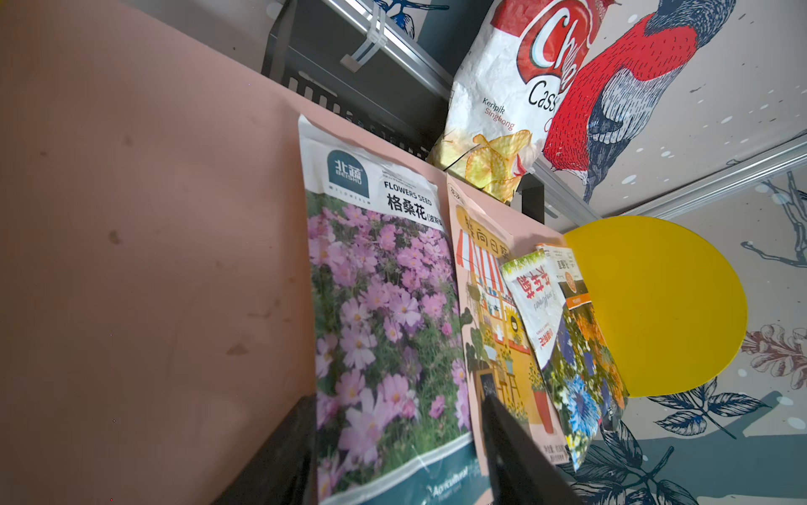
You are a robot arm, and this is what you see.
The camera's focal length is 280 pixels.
1. Distance from the end of the fingers to the seed bag @ [396, 453], please. [cm]
2.3 centimetres.
